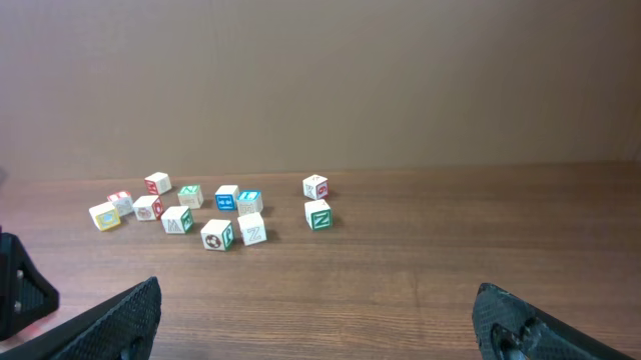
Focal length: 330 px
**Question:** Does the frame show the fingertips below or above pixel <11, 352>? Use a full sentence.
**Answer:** In the frame, the fingertips are above pixel <11, 352>.

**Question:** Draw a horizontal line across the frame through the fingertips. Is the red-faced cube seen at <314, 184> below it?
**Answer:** No.

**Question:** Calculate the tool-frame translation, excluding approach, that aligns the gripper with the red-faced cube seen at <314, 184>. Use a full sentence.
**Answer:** The alignment correction needed for the red-faced cube seen at <314, 184> in the gripper frame is 0.7 cm left and 15.4 cm down.

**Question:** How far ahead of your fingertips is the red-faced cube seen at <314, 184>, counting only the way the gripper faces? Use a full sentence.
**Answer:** To be level with the red-faced cube seen at <314, 184>, the gripper must still advance 40.0 cm.

